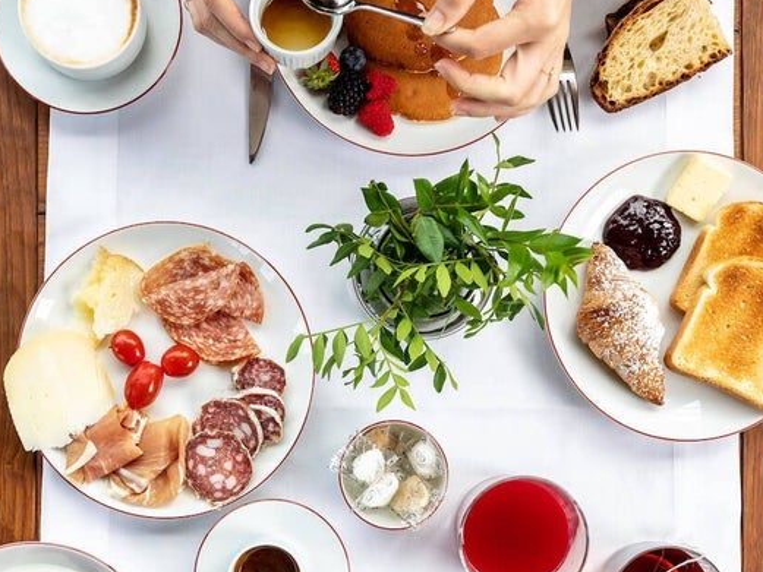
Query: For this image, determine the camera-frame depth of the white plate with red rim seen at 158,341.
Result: Its depth is about 1.210 meters.
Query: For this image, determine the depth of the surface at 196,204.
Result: Its depth is about 1.225 meters.
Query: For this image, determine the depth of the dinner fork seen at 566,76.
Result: Its depth is about 1.206 meters.
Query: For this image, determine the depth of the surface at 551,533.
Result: Its depth is about 1.173 meters.
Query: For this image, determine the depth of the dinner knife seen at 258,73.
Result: Its depth is about 1.207 meters.
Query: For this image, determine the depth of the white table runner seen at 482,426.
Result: Its depth is about 1.215 meters.
